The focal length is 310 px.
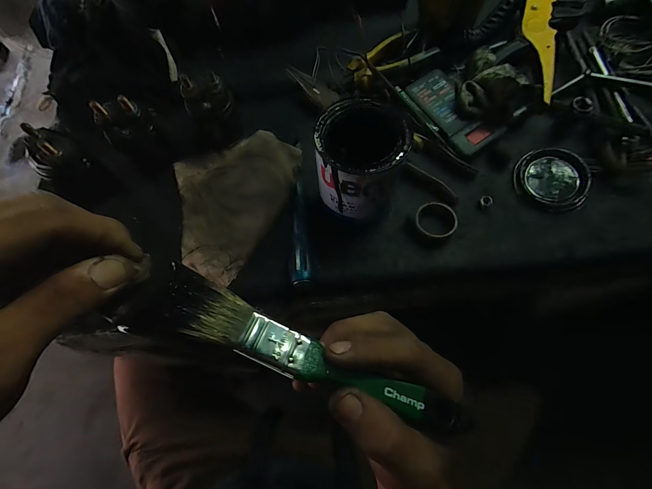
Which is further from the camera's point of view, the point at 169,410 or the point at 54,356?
the point at 54,356

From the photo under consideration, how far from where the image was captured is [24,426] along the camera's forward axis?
1.058 metres

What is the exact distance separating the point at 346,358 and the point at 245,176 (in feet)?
0.819

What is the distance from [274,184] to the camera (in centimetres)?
33.4

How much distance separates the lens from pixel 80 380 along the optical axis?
3.566 ft

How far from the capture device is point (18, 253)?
0.134 metres

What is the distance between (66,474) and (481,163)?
1454 mm

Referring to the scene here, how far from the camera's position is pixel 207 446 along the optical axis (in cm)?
46.6

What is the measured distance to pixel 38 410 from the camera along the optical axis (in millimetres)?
1078

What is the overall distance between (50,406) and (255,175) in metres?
1.330

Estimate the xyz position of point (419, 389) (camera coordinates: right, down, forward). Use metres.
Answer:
(0.053, 0.082, 0.173)

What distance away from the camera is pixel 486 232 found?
331 mm

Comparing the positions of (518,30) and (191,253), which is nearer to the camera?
(191,253)

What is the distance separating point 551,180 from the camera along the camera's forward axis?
1.117 feet

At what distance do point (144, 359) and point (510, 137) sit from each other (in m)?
0.645

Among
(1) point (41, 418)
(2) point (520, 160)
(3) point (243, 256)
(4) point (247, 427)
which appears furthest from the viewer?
(1) point (41, 418)

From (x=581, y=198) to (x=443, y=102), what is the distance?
187 mm

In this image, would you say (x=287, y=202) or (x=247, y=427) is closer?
(x=287, y=202)

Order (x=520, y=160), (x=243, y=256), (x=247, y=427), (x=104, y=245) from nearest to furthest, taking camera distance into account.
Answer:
(x=104, y=245)
(x=243, y=256)
(x=520, y=160)
(x=247, y=427)

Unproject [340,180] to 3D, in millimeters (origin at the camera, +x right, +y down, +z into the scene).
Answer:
(12, -54, 260)

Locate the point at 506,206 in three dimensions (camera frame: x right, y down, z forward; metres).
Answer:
(0.200, -0.042, 0.341)

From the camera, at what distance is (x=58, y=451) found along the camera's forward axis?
101.5cm

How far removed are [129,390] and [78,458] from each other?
0.798 metres
